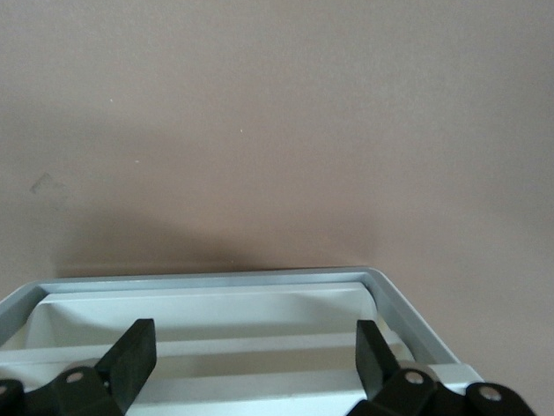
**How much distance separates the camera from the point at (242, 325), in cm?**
27.0 cm

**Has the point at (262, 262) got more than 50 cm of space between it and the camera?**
no

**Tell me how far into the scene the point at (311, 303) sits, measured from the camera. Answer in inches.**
10.6 in

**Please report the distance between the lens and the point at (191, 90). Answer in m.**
0.244 m

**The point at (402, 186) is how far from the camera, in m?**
0.275 m

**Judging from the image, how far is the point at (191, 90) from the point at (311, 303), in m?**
0.184 m

